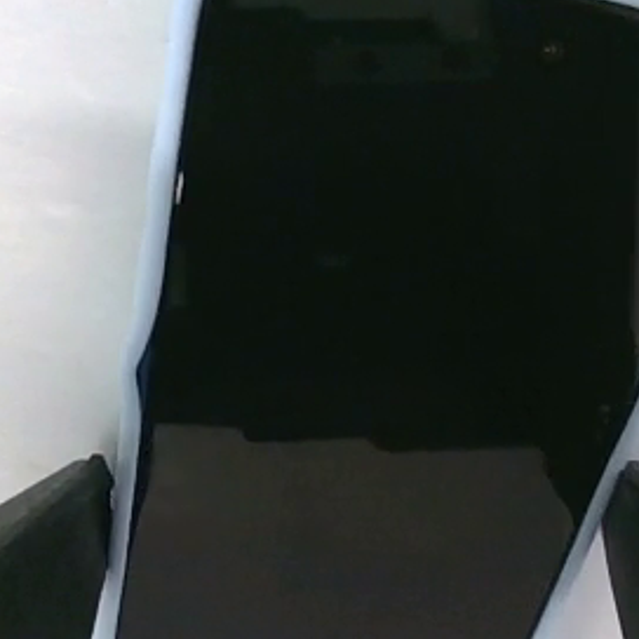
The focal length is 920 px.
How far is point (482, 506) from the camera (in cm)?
14.7
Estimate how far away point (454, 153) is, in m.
0.120
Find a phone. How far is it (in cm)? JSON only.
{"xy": [407, 318], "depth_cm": 13.1}
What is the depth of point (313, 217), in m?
0.124
